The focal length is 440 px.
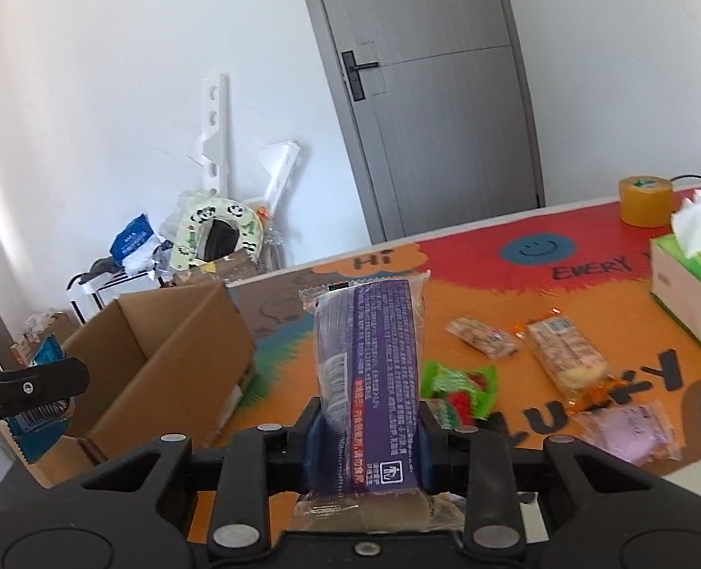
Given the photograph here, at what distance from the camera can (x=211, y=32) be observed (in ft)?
5.563

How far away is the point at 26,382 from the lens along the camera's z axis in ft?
0.476

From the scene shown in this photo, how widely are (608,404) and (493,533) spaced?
0.875 feet

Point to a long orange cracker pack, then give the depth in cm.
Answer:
[566, 357], 29.0 cm

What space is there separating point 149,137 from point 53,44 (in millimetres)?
836

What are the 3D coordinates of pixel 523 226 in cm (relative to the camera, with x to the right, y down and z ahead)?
(23.7, -8.2, 57.4)

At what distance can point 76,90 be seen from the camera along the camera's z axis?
5.836ft

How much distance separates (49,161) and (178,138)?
0.822 m

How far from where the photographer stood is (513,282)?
45.3cm

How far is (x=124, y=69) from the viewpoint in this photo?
68.89 inches

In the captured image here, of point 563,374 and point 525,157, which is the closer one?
point 563,374

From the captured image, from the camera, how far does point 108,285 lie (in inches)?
80.55

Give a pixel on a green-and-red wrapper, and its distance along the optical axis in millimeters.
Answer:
(458, 386), 296 millimeters

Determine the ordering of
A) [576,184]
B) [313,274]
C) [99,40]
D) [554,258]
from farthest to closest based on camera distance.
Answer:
[99,40] → [576,184] → [313,274] → [554,258]

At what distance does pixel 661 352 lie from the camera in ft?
0.944

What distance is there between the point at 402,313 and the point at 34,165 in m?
2.616

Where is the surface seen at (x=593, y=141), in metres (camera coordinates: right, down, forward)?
(0.820, -0.498, 1.291)

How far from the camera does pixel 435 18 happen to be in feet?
5.459

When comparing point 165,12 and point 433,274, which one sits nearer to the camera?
point 433,274

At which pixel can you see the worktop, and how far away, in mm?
(625,392), 269 mm
